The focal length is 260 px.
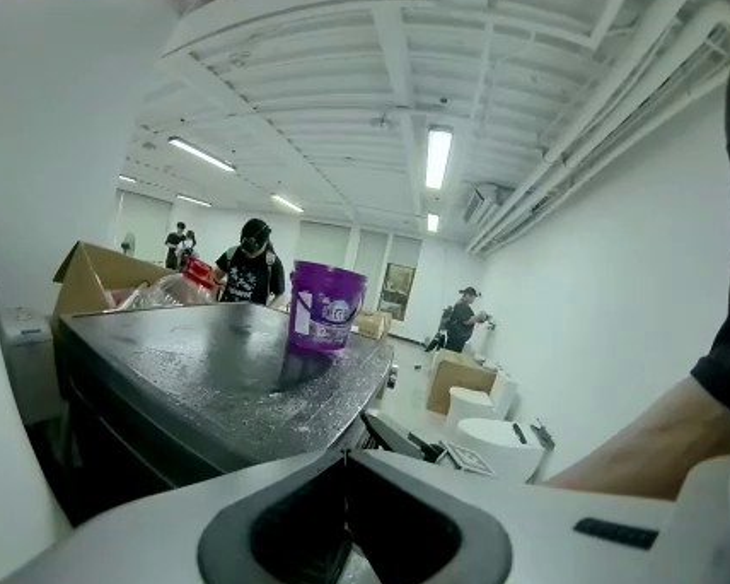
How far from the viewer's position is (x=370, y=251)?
15.672 feet

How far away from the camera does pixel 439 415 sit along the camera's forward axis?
2.67 metres

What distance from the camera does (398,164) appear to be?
131.83 inches

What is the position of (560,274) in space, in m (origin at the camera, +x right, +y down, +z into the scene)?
(1.858, -0.218, 2.196)

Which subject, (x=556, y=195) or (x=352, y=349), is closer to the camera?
(x=352, y=349)

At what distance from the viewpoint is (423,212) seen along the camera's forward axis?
14.739ft

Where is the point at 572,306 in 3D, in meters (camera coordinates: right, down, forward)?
(1.721, 0.070, 1.863)

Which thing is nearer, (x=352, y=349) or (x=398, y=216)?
(x=352, y=349)

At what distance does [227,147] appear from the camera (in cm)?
339.8

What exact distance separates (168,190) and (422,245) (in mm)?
4987

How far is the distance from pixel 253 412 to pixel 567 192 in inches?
112.82

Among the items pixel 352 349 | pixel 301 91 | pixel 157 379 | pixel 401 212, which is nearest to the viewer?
pixel 157 379

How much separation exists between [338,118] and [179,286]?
8.390 ft

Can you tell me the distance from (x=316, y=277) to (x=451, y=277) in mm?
4497

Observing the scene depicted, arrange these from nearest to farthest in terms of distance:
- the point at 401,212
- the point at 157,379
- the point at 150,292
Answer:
the point at 157,379
the point at 150,292
the point at 401,212

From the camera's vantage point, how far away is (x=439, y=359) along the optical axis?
2.92 m

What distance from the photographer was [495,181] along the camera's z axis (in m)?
3.11

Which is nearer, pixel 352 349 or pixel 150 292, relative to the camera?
pixel 352 349

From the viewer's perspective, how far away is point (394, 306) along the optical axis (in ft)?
15.63

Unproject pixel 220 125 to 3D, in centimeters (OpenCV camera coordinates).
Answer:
(-175.8, -217.8, 277.0)

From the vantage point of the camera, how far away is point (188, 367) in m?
0.28

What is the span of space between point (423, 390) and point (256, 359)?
11.015 ft

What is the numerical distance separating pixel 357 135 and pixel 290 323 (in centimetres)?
297.0
